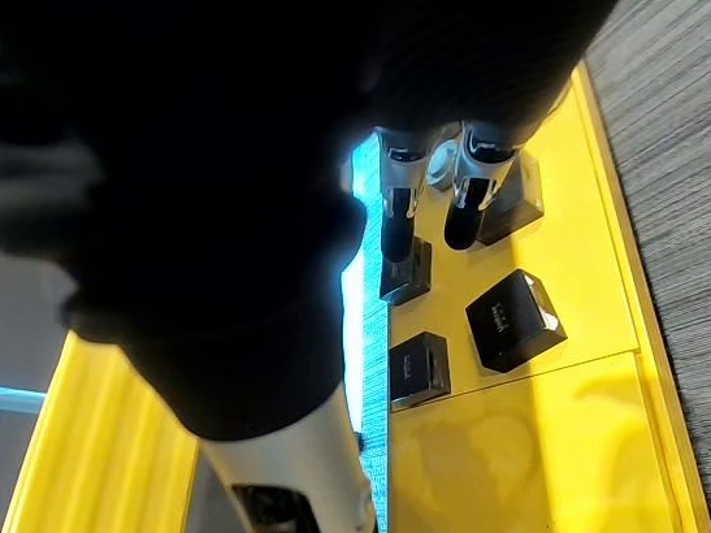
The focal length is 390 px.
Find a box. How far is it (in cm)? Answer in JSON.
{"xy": [515, 325], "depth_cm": 49.8}
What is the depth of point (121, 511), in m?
0.180
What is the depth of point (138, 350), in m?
0.063
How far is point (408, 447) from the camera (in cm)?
61.7
